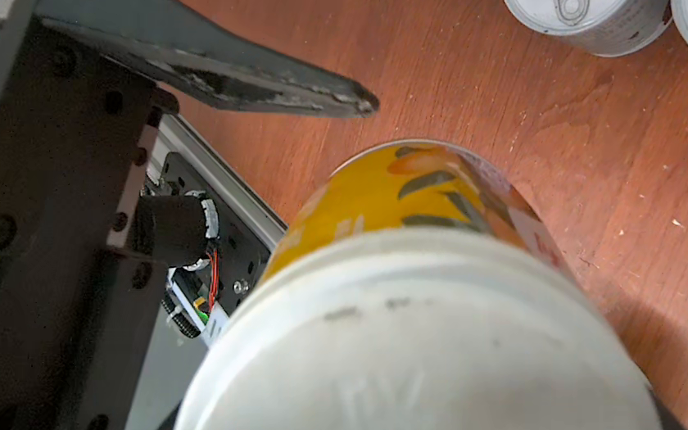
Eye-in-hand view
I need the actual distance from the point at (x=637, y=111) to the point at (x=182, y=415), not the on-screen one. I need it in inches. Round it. 10 inches.
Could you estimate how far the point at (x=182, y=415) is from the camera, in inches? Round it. 3 inches.
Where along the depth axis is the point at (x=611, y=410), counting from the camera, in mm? 71 millimeters.
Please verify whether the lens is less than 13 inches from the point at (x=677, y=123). Yep.
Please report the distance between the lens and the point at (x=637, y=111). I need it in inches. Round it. 11 inches.
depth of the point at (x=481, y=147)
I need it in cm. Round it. 34 centimeters.
